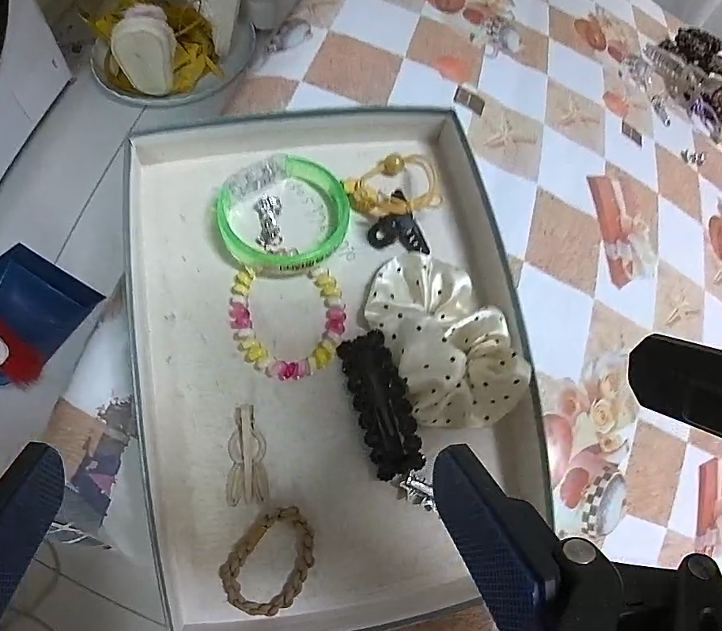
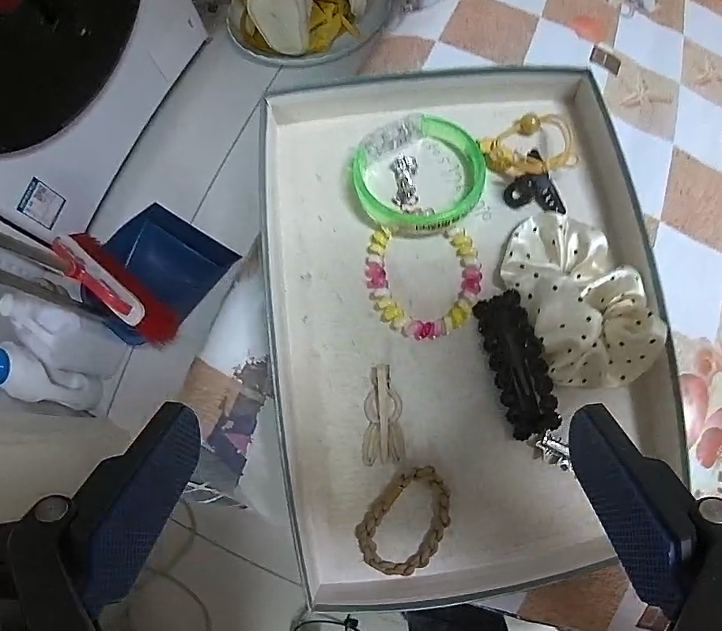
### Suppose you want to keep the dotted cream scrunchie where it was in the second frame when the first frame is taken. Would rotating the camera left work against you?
No

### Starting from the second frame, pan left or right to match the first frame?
Right

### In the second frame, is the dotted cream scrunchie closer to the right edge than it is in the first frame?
Yes

